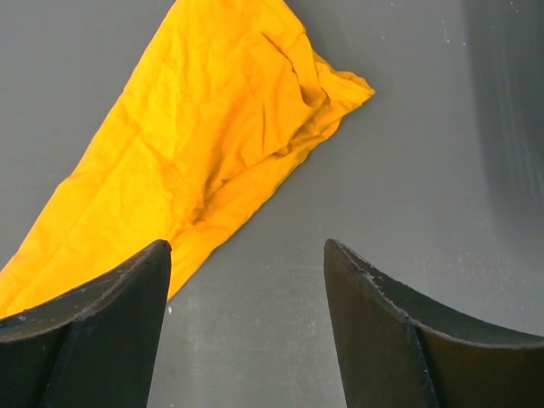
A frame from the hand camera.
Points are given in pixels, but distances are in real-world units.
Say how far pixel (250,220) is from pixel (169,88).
0.143 m
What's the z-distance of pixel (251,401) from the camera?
0.351 m
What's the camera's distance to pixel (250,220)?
0.357 m
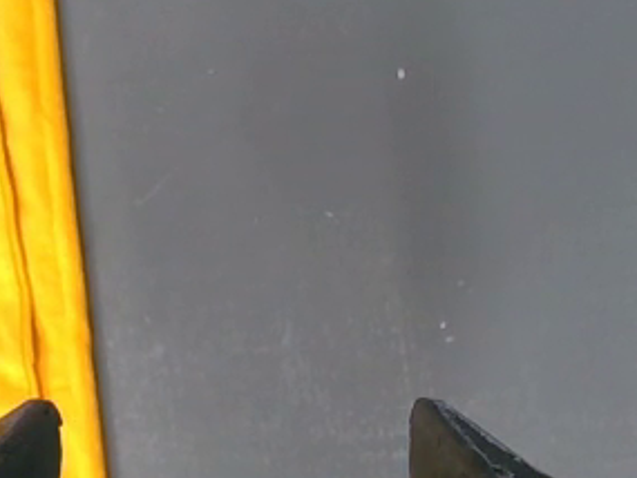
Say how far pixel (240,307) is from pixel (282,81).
0.081 m
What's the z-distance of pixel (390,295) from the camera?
0.300 m
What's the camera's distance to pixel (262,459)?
0.314 m
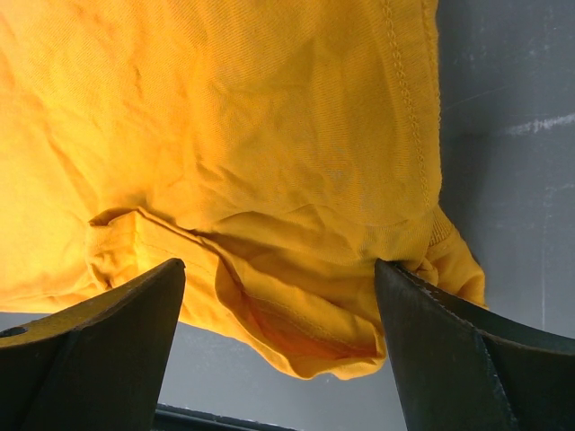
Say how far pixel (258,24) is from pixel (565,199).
0.118 m
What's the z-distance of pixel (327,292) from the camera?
0.153 m
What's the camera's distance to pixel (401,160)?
0.105 m
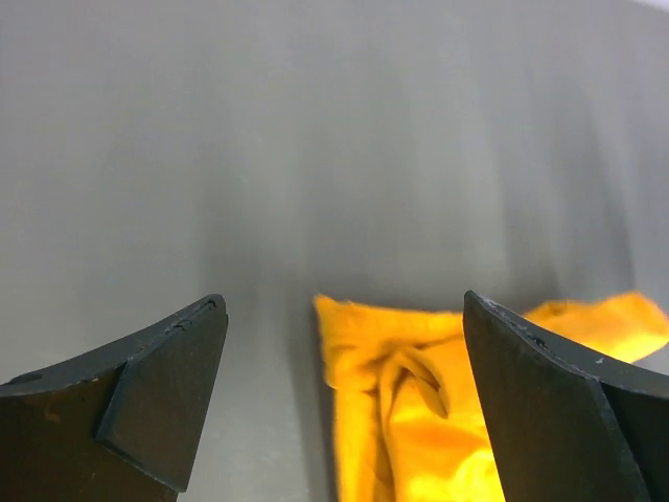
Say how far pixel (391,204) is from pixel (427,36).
0.126 m
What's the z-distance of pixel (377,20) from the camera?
0.264 m
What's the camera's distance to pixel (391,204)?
0.248 m
